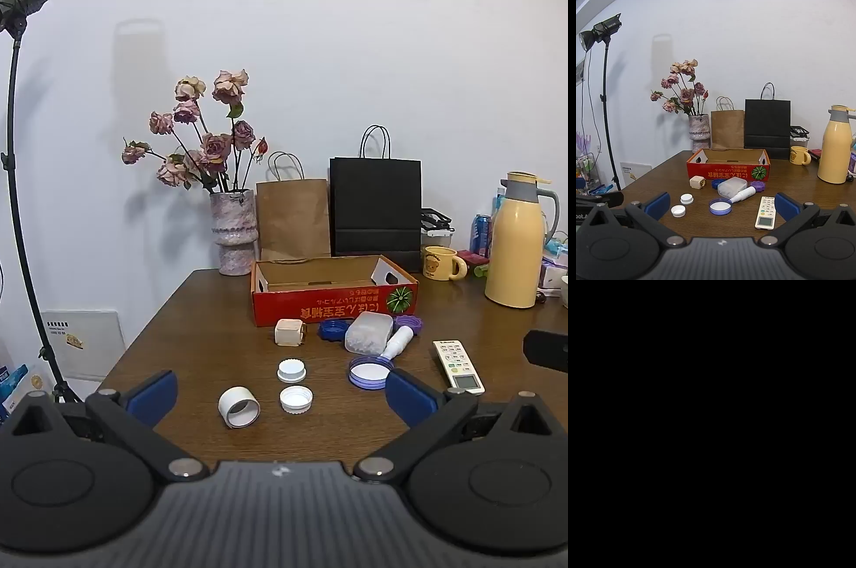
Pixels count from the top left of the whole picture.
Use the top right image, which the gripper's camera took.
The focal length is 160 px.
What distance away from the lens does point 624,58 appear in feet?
3.770

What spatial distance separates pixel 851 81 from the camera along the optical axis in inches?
28.03

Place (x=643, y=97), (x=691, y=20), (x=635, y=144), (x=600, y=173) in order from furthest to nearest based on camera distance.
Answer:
(x=600, y=173) > (x=635, y=144) > (x=643, y=97) > (x=691, y=20)

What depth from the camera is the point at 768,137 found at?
849 millimetres

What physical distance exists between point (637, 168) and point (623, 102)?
609mm

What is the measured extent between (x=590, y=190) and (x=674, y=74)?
5.550ft

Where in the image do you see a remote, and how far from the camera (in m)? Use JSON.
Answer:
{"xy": [766, 212], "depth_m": 0.378}

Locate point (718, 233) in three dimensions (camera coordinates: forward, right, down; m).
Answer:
(0.338, 0.004, 0.222)

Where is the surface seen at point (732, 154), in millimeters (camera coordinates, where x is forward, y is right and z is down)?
(831, 85, 76)

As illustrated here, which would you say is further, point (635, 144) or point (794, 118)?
point (635, 144)

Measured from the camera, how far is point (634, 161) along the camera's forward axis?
132.8cm

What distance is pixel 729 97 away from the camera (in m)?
0.980

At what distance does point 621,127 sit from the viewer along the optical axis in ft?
4.259

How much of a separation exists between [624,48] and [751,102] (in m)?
1.260

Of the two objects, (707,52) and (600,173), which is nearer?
(707,52)

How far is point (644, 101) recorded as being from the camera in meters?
1.164

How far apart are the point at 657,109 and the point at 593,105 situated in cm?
97.5

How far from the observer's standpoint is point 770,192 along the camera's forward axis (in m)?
0.510
